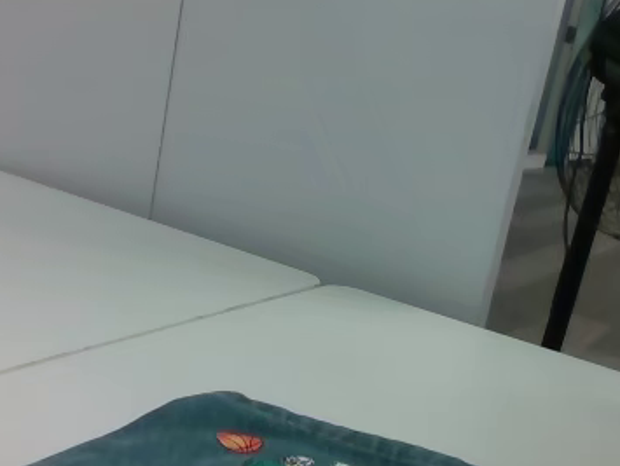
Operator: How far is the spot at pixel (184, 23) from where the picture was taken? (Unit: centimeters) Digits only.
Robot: 113
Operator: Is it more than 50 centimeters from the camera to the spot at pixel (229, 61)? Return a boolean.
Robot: True
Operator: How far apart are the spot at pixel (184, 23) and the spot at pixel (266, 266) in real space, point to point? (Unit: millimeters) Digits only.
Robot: 280
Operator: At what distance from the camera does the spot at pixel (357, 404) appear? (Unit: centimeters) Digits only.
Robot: 72
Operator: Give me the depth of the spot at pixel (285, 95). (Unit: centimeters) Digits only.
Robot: 109
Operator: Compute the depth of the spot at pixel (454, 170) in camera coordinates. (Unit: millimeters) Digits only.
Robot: 1026
